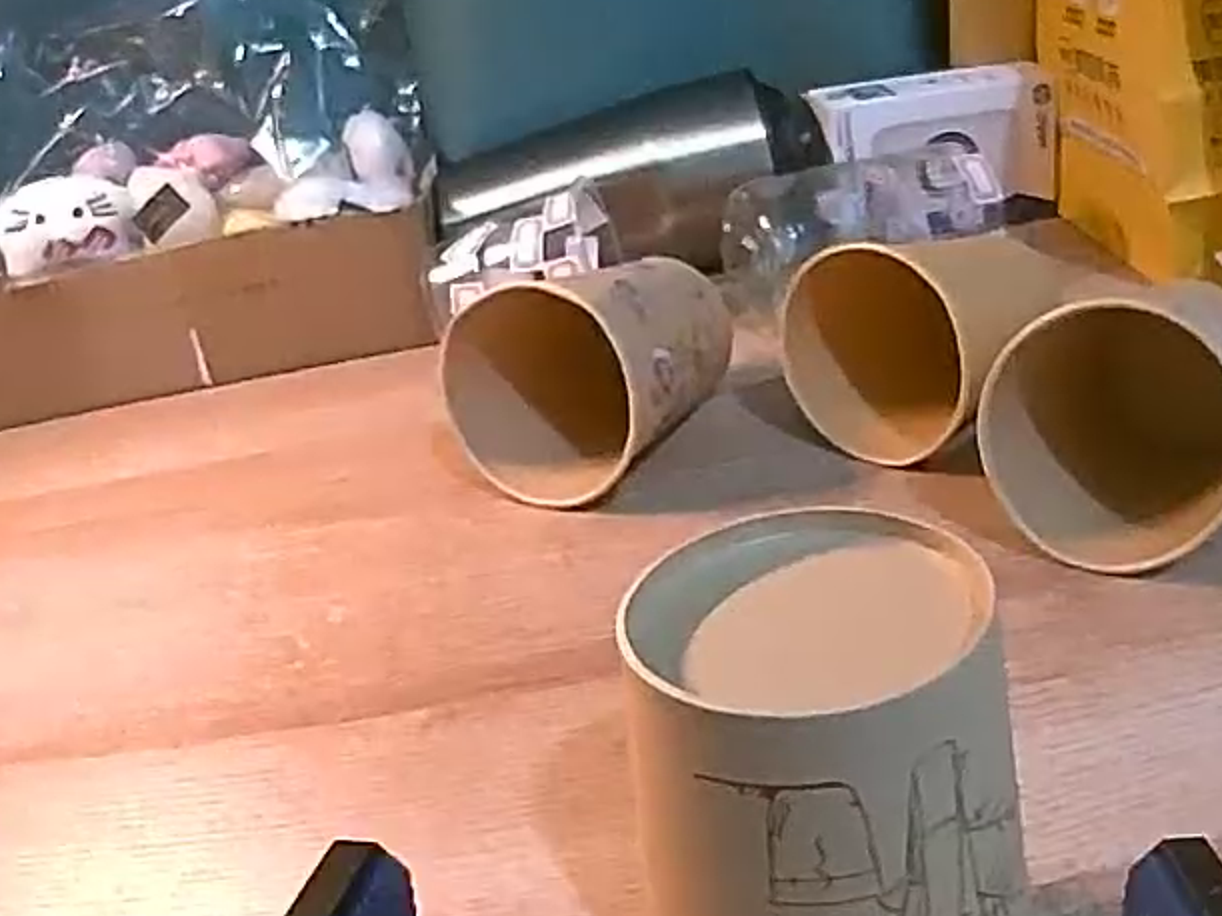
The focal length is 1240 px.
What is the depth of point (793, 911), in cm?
16.1
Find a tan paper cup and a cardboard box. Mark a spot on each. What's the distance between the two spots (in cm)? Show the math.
Tan paper cup: pixel (825, 775), depth ≈ 15.4 cm
Cardboard box: pixel (291, 297), depth ≈ 49.3 cm
Offset across the image ≈ 24.9 cm
Depth offset = 49.3 − 15.4 = 33.9 cm
Straight-line distance = √(offset across the image² + depth offset²) = √(24.9² + 33.9²) = 42.1 cm
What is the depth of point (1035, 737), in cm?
26.2
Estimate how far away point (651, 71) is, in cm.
55.1
